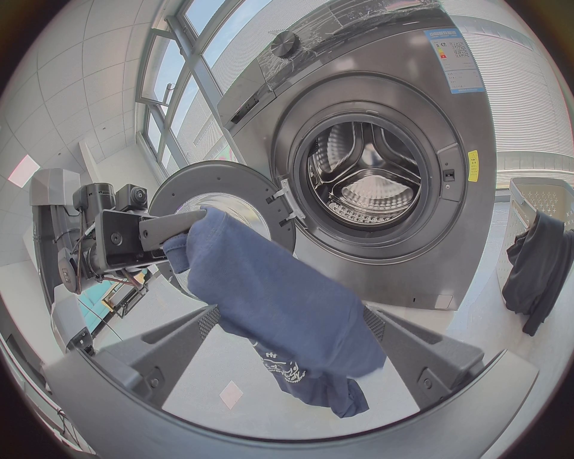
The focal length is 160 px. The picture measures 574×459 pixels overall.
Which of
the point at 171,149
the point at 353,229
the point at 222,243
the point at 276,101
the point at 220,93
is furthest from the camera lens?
the point at 171,149

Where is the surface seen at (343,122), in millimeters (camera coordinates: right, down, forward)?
(105, -202, 247)

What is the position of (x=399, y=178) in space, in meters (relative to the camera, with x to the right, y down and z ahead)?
(0.409, -0.185, 0.478)

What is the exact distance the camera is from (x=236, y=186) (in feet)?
1.253

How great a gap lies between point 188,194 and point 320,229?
384 millimetres

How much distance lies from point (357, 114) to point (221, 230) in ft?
0.967

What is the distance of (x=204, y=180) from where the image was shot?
14.01 inches

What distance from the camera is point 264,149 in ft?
1.281

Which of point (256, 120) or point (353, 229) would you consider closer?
point (256, 120)

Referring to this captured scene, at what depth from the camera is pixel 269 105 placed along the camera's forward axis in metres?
0.297

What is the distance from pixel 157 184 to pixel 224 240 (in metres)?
4.227

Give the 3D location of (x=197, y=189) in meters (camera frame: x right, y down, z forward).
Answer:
(-0.232, -0.101, 0.357)

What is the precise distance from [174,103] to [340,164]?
2.454m

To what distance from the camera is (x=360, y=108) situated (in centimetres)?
21.8

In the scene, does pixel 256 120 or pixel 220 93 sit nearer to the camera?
pixel 256 120

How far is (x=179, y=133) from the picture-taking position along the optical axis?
1.891m

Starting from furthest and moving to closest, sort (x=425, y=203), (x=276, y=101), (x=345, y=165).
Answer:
(x=345, y=165)
(x=276, y=101)
(x=425, y=203)

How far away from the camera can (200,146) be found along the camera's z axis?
5.830 ft

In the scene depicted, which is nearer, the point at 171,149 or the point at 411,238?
the point at 411,238

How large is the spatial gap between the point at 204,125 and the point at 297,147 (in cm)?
183.7

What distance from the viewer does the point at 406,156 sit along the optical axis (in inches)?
16.56

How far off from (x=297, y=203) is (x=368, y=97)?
1.041ft

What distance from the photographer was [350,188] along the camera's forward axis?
0.626m
